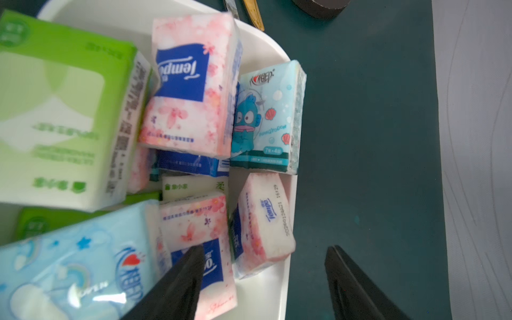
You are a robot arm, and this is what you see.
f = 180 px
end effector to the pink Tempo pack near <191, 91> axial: 4.1 cm
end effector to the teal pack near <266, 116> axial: 6.9 cm
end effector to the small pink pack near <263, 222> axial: 2.7 cm
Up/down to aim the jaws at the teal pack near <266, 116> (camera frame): Up
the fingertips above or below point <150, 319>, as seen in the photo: Above
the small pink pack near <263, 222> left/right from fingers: Left by 0.3 cm
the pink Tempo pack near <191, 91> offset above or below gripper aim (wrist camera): Up by 7.4 cm
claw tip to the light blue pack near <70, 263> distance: 8.9 cm
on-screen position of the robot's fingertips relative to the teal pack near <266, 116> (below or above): Below
